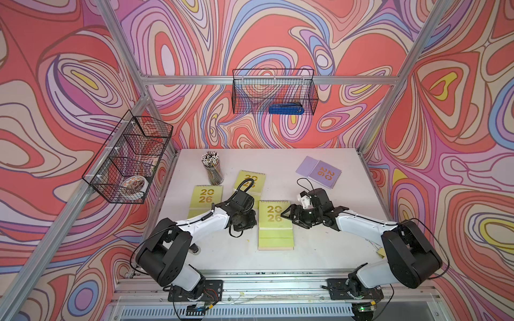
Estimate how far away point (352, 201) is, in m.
0.994
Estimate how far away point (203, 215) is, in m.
0.566
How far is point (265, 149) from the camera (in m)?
1.263
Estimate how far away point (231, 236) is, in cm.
72.8
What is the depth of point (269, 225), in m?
0.883
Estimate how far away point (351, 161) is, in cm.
116.8
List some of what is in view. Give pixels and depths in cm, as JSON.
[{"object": "peach 2026 calendar", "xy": [260, 248], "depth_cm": 84.9}, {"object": "purple 2026 calendar", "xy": [319, 171], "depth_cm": 110.8}, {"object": "beige and black stapler", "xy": [193, 249], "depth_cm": 80.7}, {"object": "clear cup of coloured pencils", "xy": [211, 160], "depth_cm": 92.7}]
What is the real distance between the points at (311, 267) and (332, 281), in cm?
8.9
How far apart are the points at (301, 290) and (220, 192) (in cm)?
56.6
